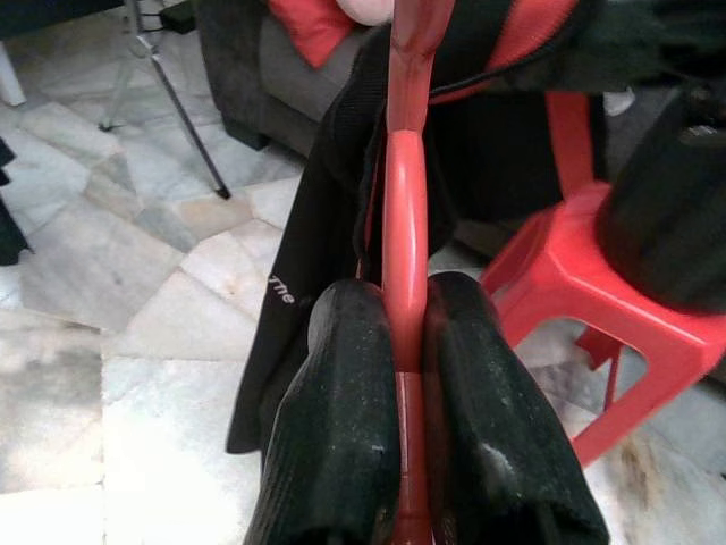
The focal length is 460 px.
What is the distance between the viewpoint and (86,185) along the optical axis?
1056 mm

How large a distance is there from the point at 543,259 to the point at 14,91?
4.290ft

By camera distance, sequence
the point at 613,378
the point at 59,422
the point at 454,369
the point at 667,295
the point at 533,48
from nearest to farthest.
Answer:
the point at 454,369 → the point at 533,48 → the point at 667,295 → the point at 59,422 → the point at 613,378

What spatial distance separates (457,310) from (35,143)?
4.445 ft

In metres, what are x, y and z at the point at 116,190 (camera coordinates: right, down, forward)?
(-0.590, -0.193, 1.064)

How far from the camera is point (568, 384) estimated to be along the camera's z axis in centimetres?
103.2

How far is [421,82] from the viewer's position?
9.9 cm

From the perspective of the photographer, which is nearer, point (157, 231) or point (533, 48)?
point (533, 48)

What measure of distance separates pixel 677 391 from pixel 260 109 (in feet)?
3.34

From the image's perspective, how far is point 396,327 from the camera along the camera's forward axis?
0.09 m

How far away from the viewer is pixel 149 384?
32.32 inches

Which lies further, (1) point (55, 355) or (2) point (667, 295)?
(1) point (55, 355)

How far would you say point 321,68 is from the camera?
3.085ft

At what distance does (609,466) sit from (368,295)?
3.278ft

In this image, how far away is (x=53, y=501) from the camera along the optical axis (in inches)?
27.17

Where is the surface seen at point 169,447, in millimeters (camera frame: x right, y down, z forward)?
(-335, 297, 767)

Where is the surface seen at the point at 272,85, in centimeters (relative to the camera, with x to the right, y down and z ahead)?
(-21.5, -42.3, 102.9)

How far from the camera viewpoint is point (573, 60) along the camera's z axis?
0.13m

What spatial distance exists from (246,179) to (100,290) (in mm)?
441

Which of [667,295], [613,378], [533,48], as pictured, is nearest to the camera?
[533,48]

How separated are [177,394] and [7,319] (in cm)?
35.2

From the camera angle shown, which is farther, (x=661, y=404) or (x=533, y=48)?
(x=661, y=404)

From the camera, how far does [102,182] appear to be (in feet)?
3.51
